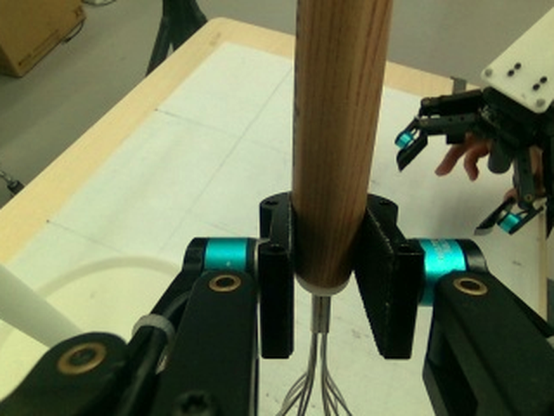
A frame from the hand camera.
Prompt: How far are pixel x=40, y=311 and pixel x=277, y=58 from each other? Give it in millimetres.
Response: 513 millimetres

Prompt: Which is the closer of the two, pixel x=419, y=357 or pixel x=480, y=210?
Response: pixel x=419, y=357

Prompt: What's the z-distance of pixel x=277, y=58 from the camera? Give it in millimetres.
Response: 606 millimetres

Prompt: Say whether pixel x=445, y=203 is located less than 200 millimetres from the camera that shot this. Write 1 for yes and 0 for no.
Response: 0

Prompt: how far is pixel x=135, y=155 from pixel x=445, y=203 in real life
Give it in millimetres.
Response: 382 millimetres

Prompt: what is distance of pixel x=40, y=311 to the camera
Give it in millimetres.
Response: 211 millimetres

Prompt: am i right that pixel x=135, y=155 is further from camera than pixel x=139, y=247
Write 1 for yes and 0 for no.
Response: 1

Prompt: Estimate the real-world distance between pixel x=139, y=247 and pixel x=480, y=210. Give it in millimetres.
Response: 389 millimetres

